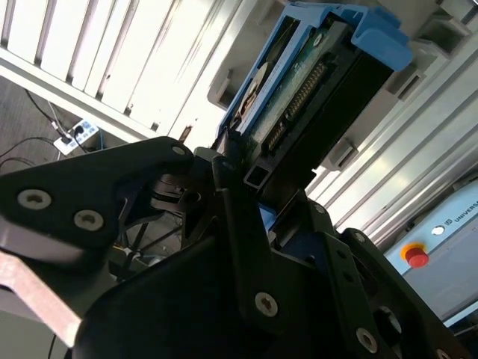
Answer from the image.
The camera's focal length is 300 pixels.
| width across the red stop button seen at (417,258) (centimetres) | 2.8 |
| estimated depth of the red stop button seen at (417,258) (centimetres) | 43.3 |
